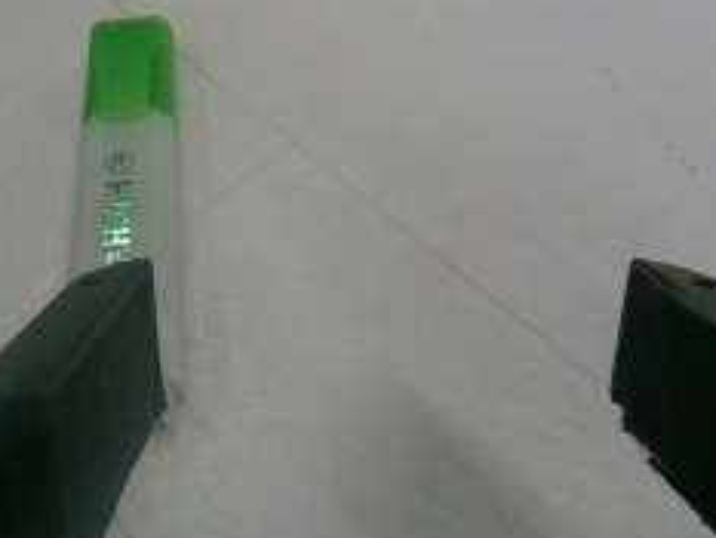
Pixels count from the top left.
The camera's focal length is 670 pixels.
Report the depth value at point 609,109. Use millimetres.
200 mm.
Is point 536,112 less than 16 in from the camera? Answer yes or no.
Yes.
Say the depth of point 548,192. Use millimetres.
182 mm.
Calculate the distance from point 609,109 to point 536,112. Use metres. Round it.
0.02 m.
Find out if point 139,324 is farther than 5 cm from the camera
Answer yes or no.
Yes.
